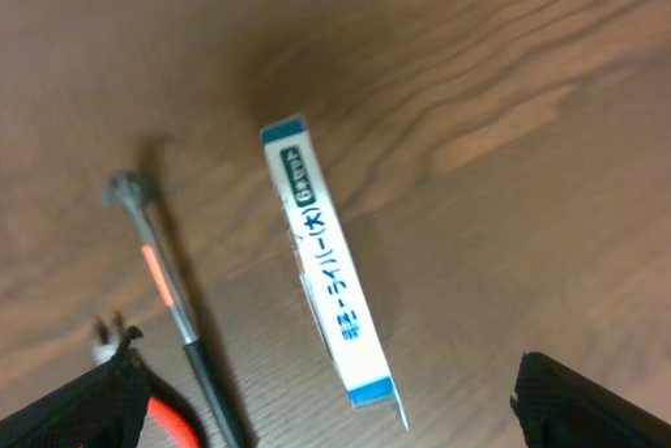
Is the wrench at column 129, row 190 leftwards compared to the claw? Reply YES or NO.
YES.
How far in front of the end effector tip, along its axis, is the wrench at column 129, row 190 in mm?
162 mm.
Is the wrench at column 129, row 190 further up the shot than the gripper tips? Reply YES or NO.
YES.
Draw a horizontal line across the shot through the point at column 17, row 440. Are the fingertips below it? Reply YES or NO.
NO.
